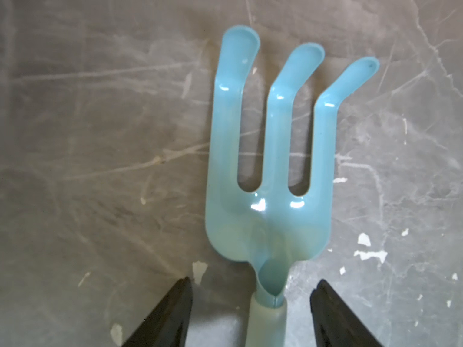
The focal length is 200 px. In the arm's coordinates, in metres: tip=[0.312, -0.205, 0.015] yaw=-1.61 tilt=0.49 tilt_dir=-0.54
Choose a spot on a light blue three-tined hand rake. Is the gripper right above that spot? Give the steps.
Light blue three-tined hand rake: pixel (261, 240)
Where the gripper would land: (243, 280)
Gap right in the picture ≈ 0.007 m
Gap up in the picture ≈ 0.021 m
Picture right, in the arm's axes = (cos(yaw), sin(yaw)) = (cos(-1.61), sin(-1.61)) = (-0.039, -0.999)
Picture up, in the arm's axes = (-sin(yaw), cos(yaw)) = (0.999, -0.039)
Move = gap right * picture right + gap up * picture up = 0.007 * (-0.039, -0.999) + 0.021 * (0.999, -0.039) = (0.021, -0.008) m
Target = tip + move = (0.312, -0.205) + (0.021, -0.008) = (0.333, -0.213) m
Distance to move = sqrt(0.021^2 + (-0.008)^2) = 0.022 m
Lined up (within 0.02 m)? 0.022 >= 0.02, so no
